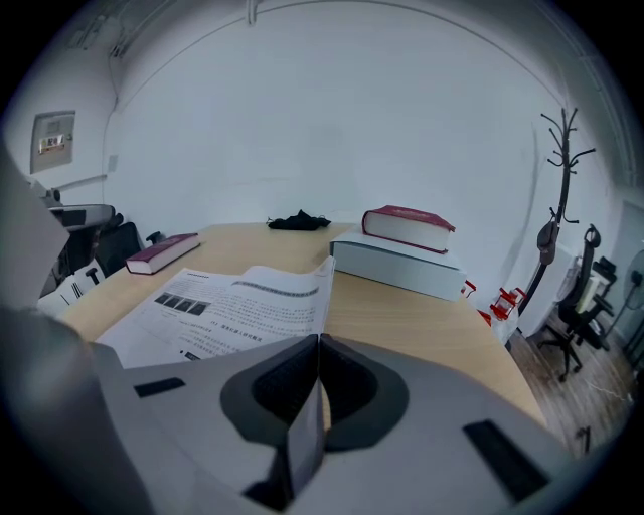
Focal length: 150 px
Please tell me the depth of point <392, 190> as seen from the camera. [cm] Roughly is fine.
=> Approx. 61 centimetres
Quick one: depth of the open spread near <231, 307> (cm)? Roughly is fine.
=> Approx. 19 centimetres
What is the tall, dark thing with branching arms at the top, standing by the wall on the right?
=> A coat rack
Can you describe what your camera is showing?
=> Past the gripper's jaws is a light wooden table with printed pages, two dark red books, a pale box and a crumpled black item, with a white wall behind it and a coat rack and office chair to the right.
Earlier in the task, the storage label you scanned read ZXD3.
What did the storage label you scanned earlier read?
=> The storage label read ZXD3.
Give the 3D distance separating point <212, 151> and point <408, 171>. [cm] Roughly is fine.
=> Approx. 97 centimetres
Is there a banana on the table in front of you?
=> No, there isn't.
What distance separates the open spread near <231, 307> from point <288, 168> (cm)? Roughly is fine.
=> Approx. 65 centimetres
